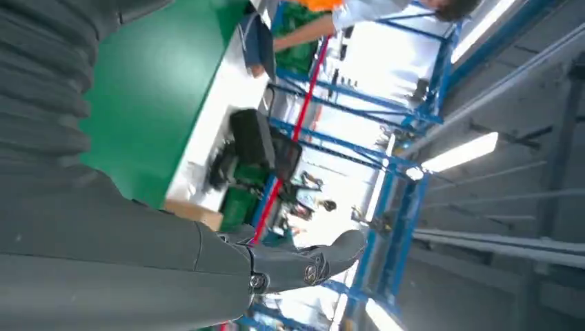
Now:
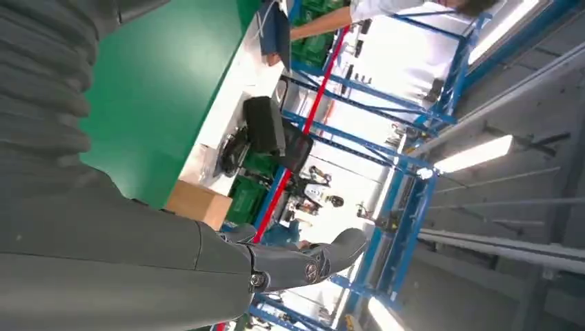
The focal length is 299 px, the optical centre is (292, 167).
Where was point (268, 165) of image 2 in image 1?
[258, 174]
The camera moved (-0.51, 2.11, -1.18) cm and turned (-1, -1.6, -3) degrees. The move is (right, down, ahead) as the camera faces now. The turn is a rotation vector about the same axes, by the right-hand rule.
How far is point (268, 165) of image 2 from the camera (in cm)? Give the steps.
Same point in image 1: (258, 174)
Lens distortion: small
Without the rotation = (258, 174) rotated by (1, 1.6, 3) degrees = (266, 167)
Parallax in x = 266 − 268 = -2 px, too small to triangulate
Depth by eye ≈ 270.0 cm
